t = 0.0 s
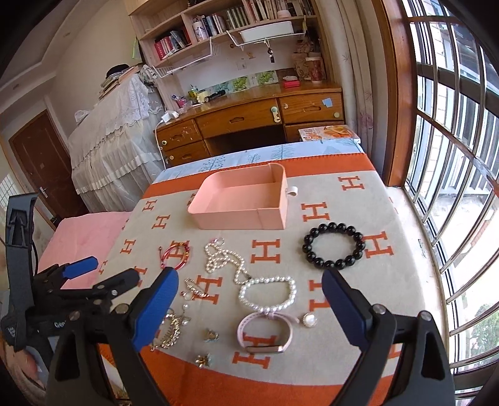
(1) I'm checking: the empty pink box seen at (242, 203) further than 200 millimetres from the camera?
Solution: Yes
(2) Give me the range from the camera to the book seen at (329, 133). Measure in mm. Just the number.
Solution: 723
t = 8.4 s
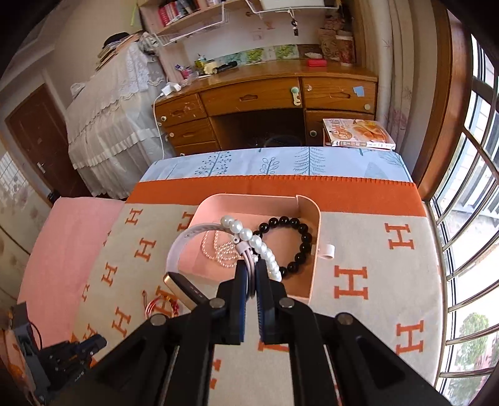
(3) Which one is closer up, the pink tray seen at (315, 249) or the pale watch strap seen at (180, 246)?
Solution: pale watch strap
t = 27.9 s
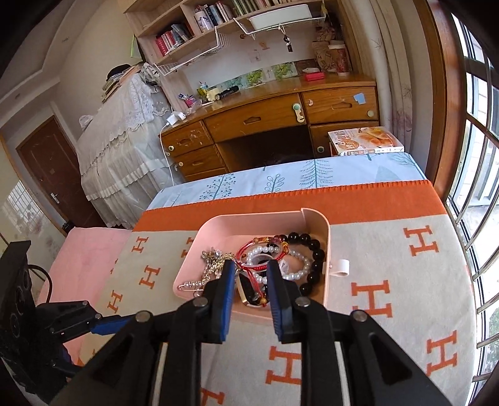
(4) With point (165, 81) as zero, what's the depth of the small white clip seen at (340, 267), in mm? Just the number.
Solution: -785
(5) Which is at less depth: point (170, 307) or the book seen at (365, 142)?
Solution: point (170, 307)
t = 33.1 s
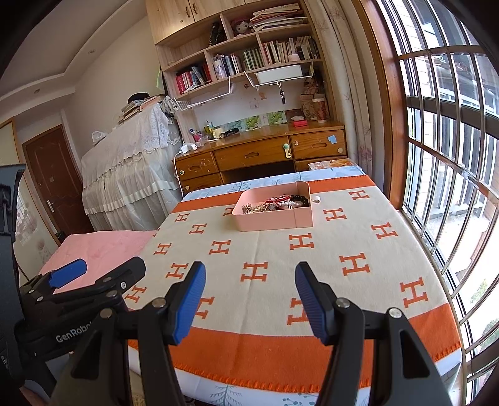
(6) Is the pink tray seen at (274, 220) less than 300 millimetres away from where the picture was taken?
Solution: No
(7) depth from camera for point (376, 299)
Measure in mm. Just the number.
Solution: 210
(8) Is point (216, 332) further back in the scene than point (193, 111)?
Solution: No
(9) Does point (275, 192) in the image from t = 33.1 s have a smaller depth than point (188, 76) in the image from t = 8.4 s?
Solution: Yes
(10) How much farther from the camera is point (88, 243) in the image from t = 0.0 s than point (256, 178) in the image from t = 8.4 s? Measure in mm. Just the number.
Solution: 376
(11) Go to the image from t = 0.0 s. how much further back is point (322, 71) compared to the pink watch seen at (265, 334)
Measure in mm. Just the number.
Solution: 627
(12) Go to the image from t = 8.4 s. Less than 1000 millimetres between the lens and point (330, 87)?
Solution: Yes
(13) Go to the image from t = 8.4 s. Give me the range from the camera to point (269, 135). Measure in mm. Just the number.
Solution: 1214
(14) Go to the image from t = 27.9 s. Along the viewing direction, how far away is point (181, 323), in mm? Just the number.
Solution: 64
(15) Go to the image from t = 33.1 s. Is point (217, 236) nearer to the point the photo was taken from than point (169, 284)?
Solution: No
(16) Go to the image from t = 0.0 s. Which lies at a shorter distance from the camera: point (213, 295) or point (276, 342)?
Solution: point (276, 342)
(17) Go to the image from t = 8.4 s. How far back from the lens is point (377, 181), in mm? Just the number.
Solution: 284
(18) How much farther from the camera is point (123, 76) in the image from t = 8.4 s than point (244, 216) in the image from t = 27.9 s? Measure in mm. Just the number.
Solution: 530
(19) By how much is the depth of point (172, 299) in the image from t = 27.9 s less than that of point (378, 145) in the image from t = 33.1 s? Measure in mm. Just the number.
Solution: 551
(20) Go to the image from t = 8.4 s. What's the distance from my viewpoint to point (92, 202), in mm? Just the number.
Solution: 777
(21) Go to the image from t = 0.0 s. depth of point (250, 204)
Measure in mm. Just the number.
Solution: 377
